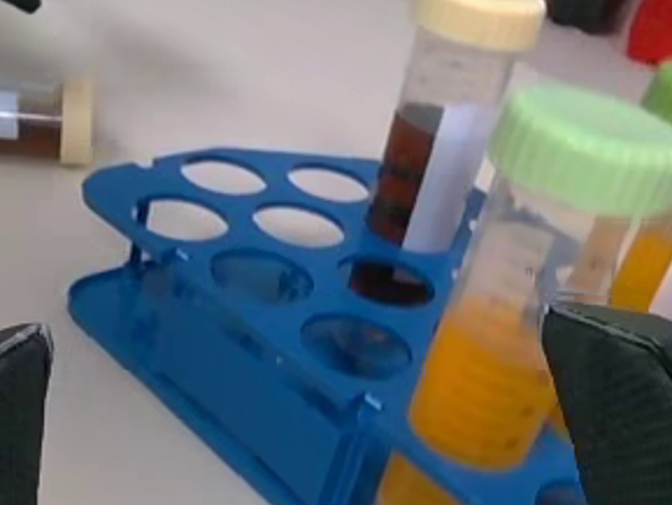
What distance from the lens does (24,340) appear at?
0.092 meters

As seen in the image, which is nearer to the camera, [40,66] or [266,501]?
[266,501]

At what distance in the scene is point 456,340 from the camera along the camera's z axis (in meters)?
0.188

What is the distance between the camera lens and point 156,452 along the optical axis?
240mm

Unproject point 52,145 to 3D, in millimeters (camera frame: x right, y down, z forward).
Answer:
(-109, -42, 351)

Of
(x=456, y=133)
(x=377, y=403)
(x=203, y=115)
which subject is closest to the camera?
(x=377, y=403)

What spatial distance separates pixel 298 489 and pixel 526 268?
0.086 metres

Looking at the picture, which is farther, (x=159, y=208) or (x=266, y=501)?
(x=159, y=208)

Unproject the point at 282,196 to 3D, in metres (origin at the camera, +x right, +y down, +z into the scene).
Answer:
(-0.017, -0.017, 0.289)

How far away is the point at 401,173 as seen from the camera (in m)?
0.271

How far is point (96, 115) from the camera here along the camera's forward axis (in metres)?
0.412

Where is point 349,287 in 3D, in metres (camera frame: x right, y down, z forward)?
(0.004, 0.010, 0.256)

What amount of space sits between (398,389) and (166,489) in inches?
2.64

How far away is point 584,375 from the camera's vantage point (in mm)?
96

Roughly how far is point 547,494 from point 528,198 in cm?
6.8

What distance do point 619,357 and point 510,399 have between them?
101mm

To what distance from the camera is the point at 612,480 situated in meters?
0.090

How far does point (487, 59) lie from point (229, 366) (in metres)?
0.103

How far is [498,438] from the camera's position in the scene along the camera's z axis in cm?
19.0

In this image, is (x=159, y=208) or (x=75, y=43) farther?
(x=75, y=43)

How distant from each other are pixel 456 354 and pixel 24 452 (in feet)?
0.375

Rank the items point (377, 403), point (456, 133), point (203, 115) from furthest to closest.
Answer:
point (203, 115)
point (456, 133)
point (377, 403)

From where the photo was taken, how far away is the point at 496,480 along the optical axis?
0.629 ft
